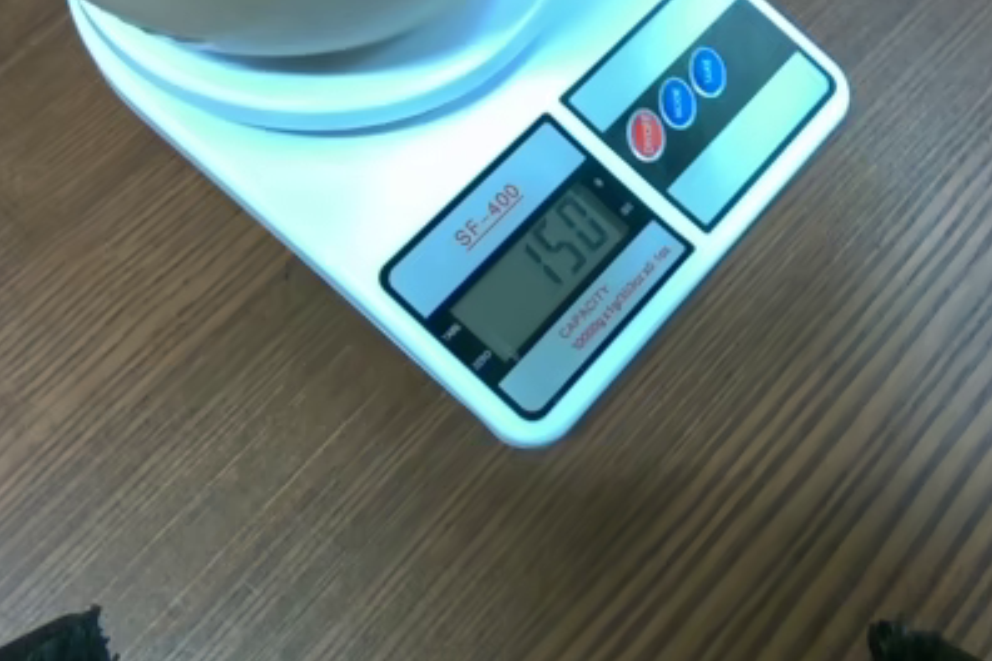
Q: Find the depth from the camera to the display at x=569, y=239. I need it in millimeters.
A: I'd say 216 mm.
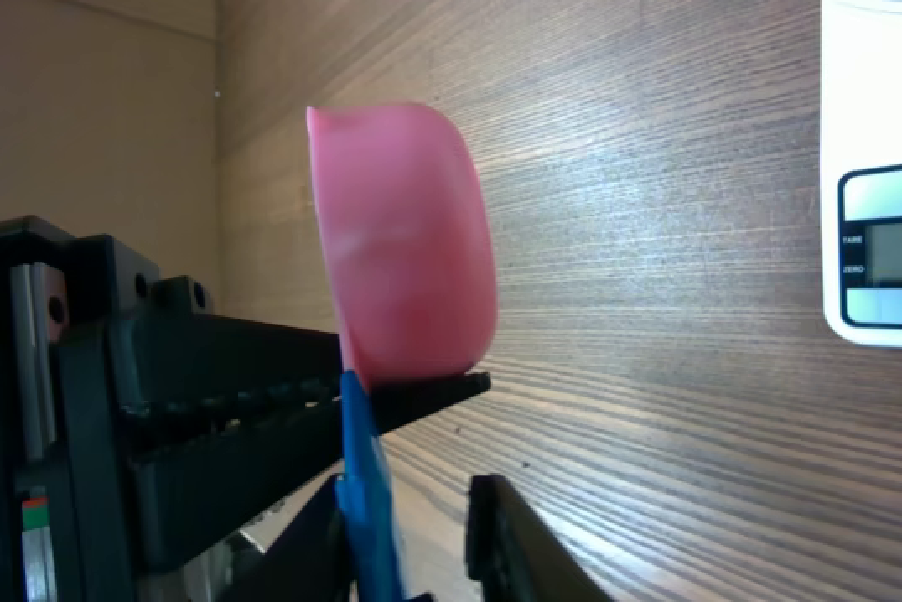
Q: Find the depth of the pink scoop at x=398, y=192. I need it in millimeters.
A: I'd say 109 mm.
